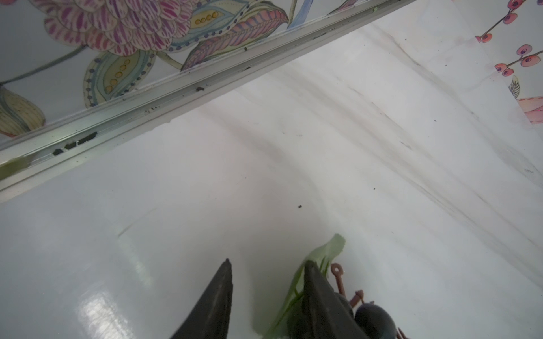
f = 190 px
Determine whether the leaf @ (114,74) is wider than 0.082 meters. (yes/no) No
